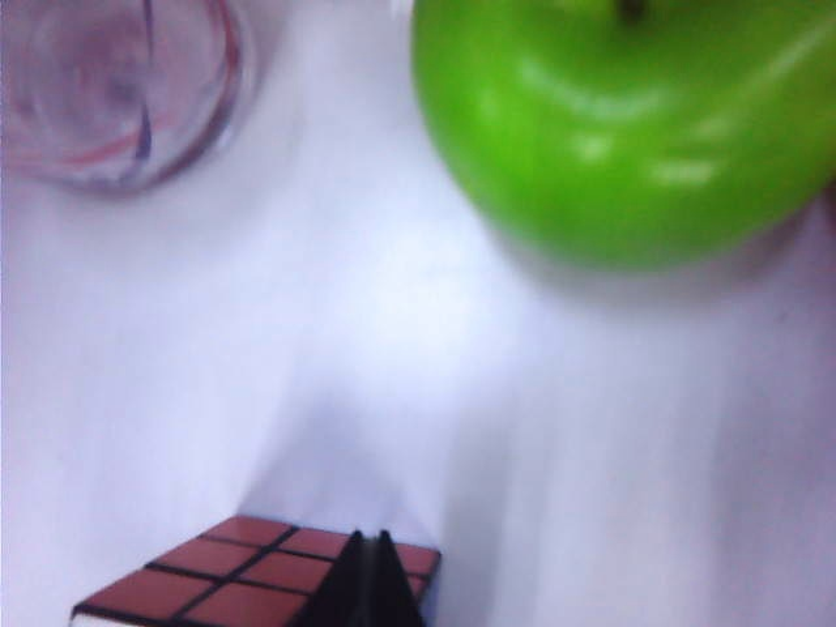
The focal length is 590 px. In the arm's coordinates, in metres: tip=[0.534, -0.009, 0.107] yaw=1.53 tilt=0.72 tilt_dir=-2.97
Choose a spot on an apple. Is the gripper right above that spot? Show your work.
Apple: pixel (628, 123)
Going straight down, the gripper lands at: (434, 491)
Gap right in the image ≈ 0.040 m
Gap up in the image ≈ 0.063 m
Image right, in the arm's axes = (cos(yaw), sin(yaw)) = (cos(1.53), sin(1.53)) = (0.041, 0.999)
Image up, in the arm's axes = (-sin(yaw), cos(yaw)) = (-0.999, 0.041)
Move = gap right × image right + gap up × image up = 0.040 × (0.041, 0.999) + 0.063 × (-0.999, 0.041) = (-0.061, 0.043) m
New position = tip + move = (0.534, -0.009) + (-0.061, 0.043) = (0.473, 0.034) m
Distance to move = √((-0.061)² + 0.043²) = 0.075 m
Lined up (within 0.02 m)? 0.075 ≥ 0.02, so no
